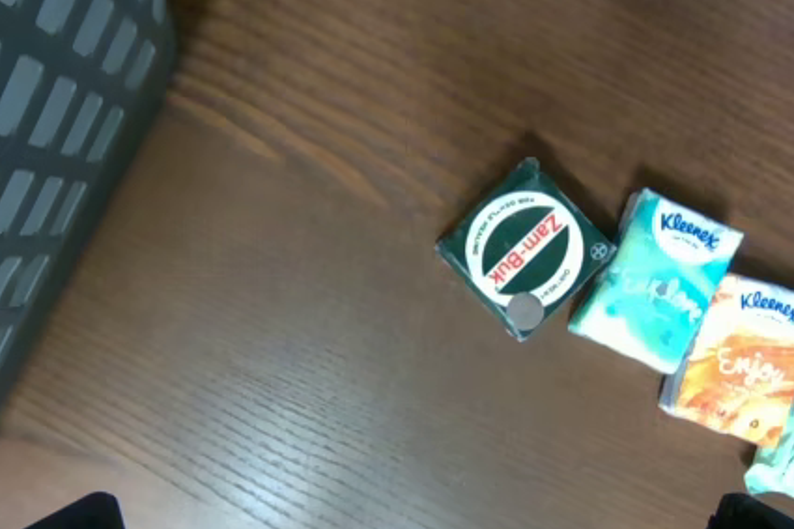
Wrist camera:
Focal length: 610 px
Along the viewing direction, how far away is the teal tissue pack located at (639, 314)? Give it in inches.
I'd estimate 11.0 in.

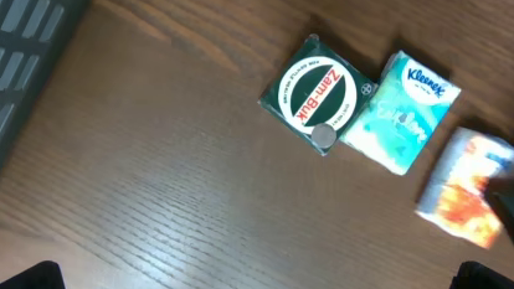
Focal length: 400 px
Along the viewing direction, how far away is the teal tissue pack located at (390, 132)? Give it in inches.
I'd estimate 11.0 in.

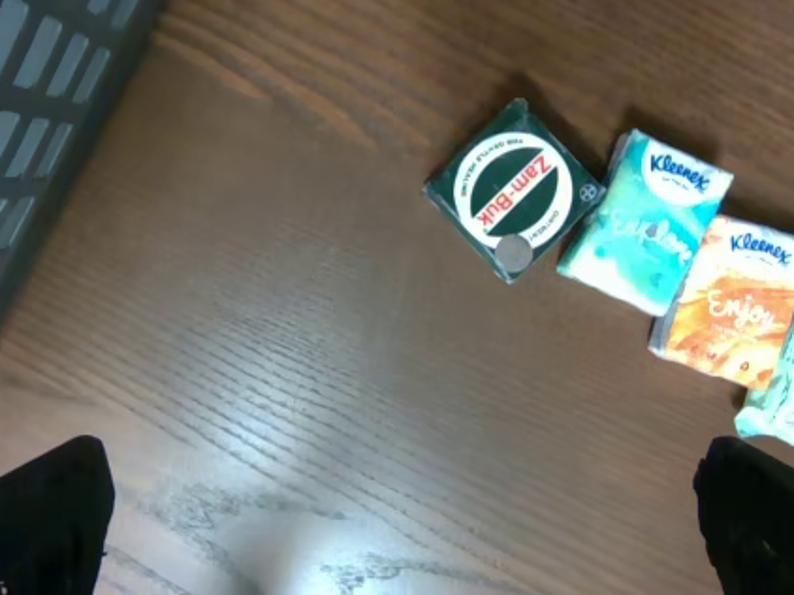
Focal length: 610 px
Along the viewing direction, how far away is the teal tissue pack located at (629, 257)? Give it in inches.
I'd estimate 11.0 in.

